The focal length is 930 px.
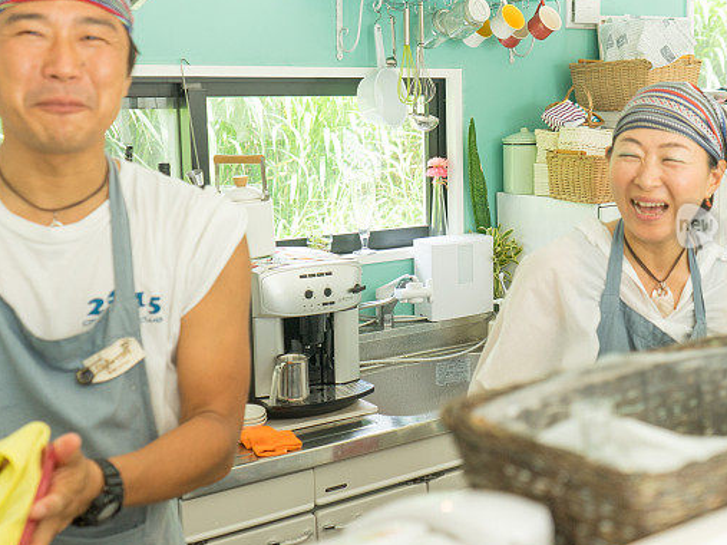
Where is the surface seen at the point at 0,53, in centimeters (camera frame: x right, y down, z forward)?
(-45, -27, 116)

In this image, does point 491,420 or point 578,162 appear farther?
point 578,162

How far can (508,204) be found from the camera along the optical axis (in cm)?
341

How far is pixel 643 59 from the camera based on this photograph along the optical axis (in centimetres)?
316

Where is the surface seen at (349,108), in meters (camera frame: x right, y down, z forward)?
(-0.05, -0.56, 3.16)

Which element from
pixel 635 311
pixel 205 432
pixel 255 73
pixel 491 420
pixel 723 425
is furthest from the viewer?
pixel 255 73

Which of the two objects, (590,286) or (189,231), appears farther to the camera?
(590,286)

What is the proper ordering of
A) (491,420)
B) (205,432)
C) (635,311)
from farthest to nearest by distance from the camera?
1. (635,311)
2. (205,432)
3. (491,420)

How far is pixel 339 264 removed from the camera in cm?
251

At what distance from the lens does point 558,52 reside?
347 cm

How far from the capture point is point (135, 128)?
2854 millimetres

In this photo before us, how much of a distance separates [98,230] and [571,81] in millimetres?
2602

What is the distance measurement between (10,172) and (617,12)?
2899 mm

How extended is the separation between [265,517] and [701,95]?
1.44m

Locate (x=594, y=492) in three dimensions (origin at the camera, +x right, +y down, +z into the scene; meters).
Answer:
(0.16, 0.15, 0.64)

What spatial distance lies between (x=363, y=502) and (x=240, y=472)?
394 millimetres

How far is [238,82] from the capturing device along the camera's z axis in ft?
9.64

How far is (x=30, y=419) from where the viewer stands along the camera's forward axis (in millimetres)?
1269

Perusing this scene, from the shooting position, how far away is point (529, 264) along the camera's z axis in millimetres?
1697

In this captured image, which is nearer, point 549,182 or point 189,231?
point 189,231

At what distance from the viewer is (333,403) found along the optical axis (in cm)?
251

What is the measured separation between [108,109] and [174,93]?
1711 mm

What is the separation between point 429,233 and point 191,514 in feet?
4.98
